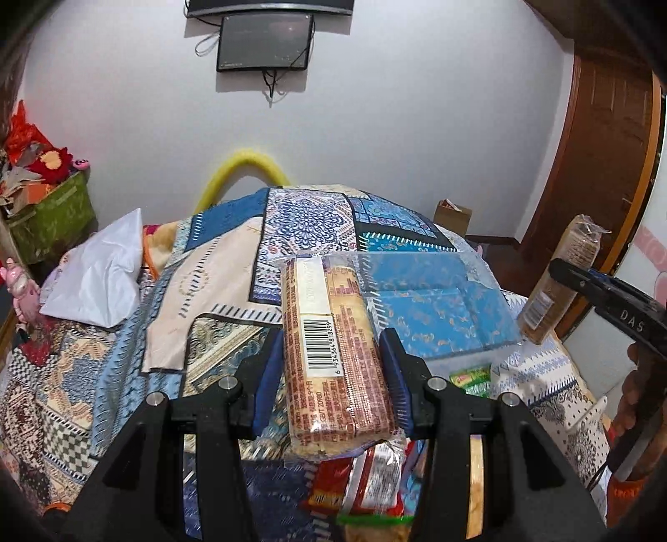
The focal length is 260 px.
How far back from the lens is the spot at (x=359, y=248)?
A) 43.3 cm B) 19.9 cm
A
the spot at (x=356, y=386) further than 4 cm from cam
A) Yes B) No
A
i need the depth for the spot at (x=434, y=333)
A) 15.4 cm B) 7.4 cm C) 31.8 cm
C
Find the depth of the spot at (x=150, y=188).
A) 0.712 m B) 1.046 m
B
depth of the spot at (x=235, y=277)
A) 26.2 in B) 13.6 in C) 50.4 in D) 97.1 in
B
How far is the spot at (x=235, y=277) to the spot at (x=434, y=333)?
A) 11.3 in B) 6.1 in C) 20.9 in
A
